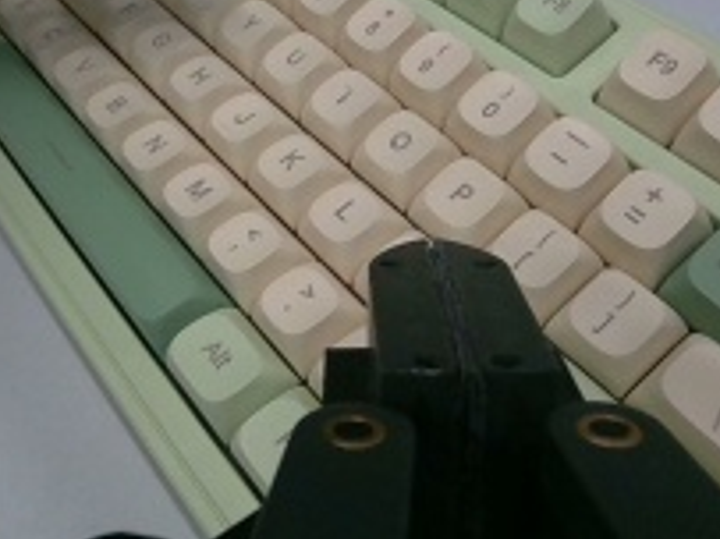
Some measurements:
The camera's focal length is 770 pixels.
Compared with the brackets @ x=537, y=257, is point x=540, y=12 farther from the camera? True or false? true
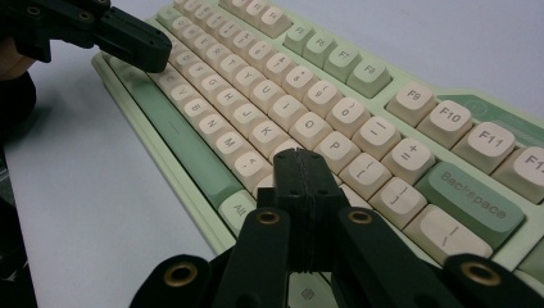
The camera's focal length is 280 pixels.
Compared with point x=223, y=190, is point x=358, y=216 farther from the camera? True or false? false
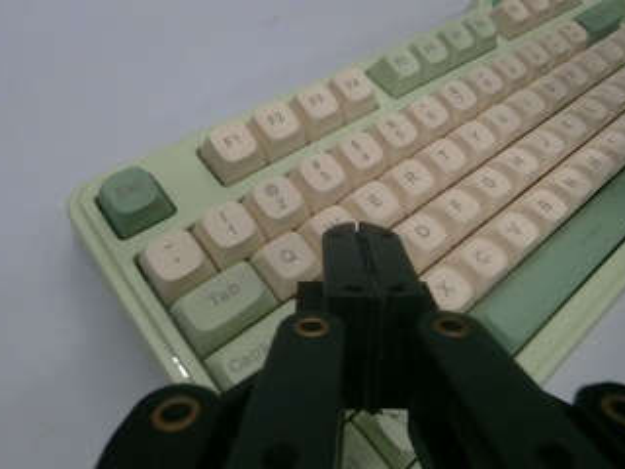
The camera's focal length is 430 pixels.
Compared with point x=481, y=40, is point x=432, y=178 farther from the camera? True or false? false
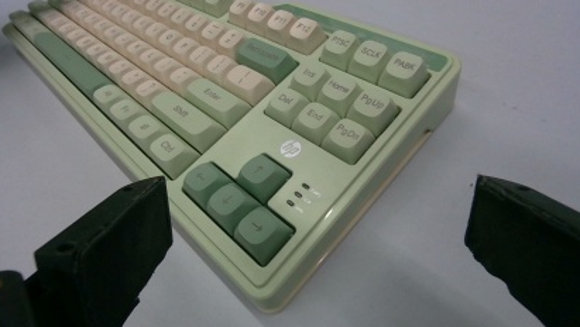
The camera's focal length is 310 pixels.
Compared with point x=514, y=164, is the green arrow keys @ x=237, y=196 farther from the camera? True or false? false
